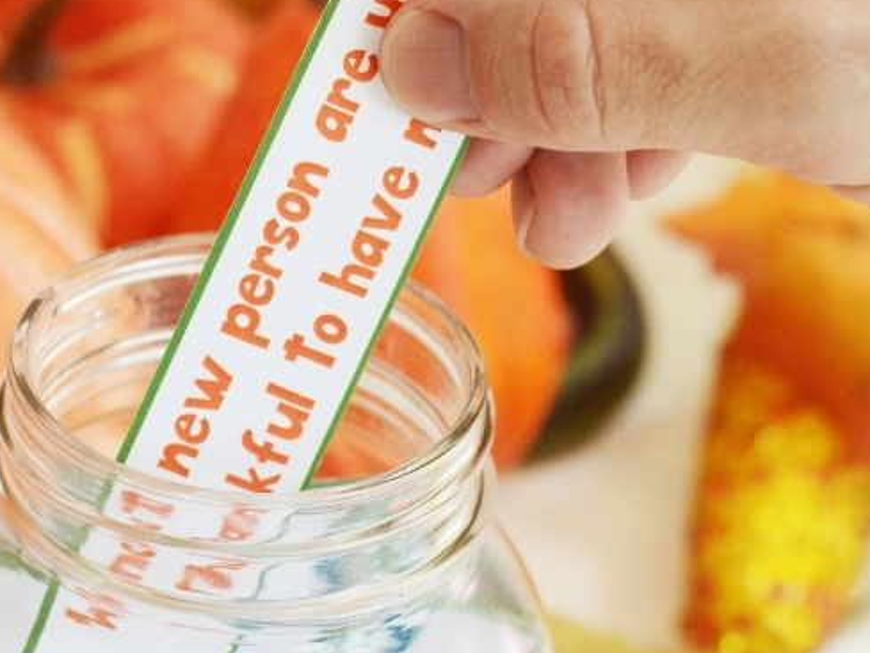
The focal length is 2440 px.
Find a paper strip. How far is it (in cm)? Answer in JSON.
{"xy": [324, 209], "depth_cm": 33.8}
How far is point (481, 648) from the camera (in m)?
0.360
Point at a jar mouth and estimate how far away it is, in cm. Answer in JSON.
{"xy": [230, 525], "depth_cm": 32.7}
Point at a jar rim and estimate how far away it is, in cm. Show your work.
Pixel: (301, 500)
Endpoints: (6, 362), (490, 426)
Size in the image = sqrt((490 - 6)^2 + (426 - 362)^2) = 488 px
Real size ≈ 6.9 cm
Distance = focal length * real size / size in the image = 2440 * 6.9 / 488 = 34.5 cm
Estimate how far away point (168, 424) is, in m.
0.338
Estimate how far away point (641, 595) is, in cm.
50.4
